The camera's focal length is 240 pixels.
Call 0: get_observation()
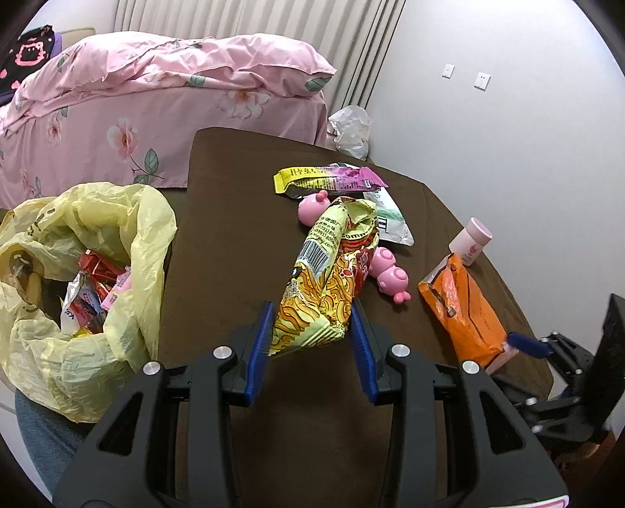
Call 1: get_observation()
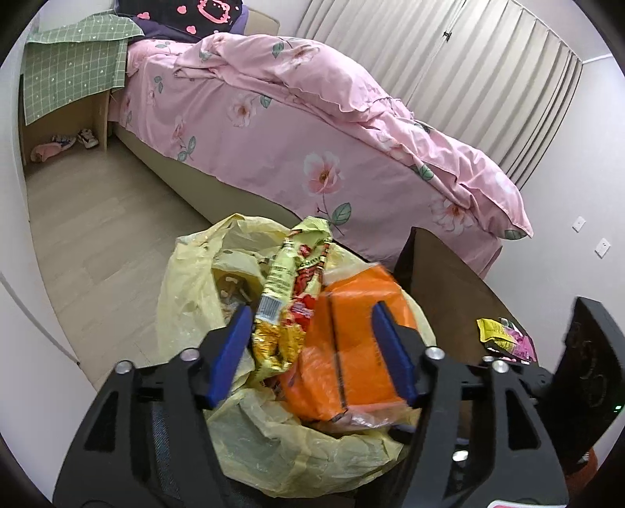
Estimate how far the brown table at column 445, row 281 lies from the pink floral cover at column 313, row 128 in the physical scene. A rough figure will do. 44 cm
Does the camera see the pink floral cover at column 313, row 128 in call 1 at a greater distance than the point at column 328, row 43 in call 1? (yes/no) no
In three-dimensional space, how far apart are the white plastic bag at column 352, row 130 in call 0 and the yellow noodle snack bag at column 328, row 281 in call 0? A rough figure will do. 185 cm
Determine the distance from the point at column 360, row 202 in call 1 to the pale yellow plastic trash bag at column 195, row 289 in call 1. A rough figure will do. 47 cm
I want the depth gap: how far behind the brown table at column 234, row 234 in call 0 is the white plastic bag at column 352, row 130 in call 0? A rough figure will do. 147 cm
